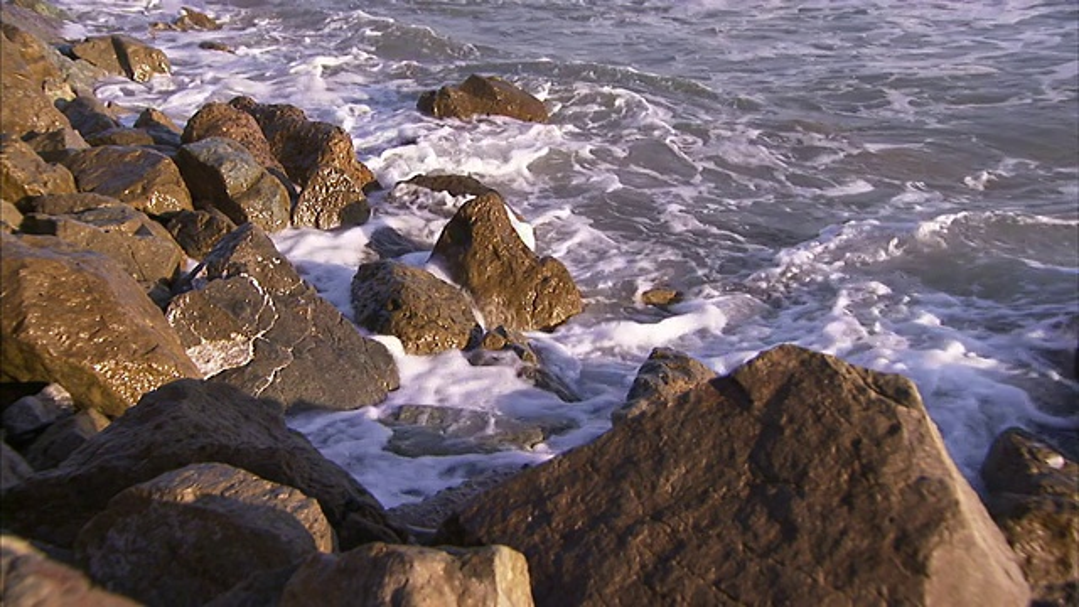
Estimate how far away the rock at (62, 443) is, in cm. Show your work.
Edges: (30, 464), (97, 411)
True size ≈ 32.4 cm
Apparent size = sqrt((97 - 30)^2 + (464 - 411)^2) = 85 px
Focal length ≈ 940 px
Depth = focal length * true size / apparent size = 940 * 32.4 / 85 = 358.3 cm
